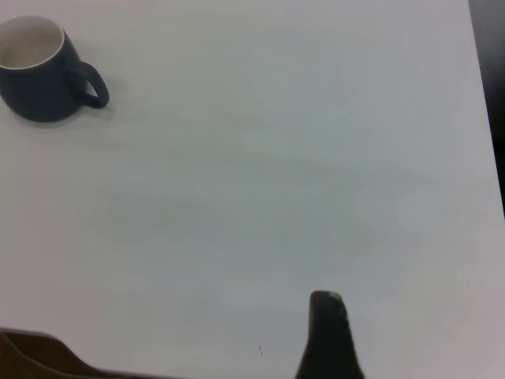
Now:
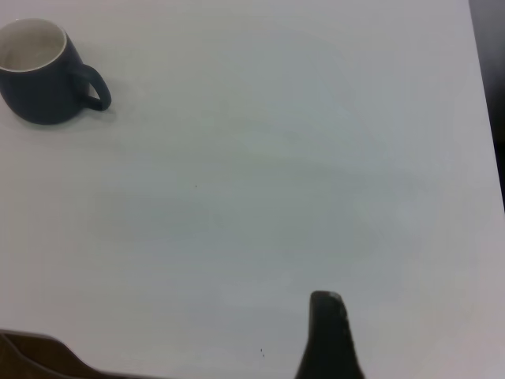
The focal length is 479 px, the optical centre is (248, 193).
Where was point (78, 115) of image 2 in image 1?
[76, 113]
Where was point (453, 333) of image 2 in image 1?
[451, 332]
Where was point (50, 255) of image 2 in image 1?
[47, 253]
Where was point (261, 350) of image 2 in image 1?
[259, 348]
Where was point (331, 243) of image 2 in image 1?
[329, 242]
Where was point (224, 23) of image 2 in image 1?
[223, 20]
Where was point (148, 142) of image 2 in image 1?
[147, 140]
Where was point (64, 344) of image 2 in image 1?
[62, 342]
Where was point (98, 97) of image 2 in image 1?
[96, 95]
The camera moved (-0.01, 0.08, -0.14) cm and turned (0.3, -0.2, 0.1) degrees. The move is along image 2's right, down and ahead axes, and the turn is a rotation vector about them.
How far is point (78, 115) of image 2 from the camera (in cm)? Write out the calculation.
In image 1: (76, 113)
Lens distortion: small
With the camera's turn undone = (76, 113) rotated by (-0.3, 0.2, -0.1) degrees = (78, 116)
Shift in y = 116 - 115 = 1 px, too small to triangulate
Depth ~ 56.5 cm
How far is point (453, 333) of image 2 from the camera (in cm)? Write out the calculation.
In image 1: (451, 332)
Lens distortion: small
With the camera's turn undone = (451, 332) rotated by (-0.3, 0.2, -0.1) degrees = (454, 335)
Shift in y = 335 - 333 = 2 px, too small to triangulate
Depth ~ 45.9 cm
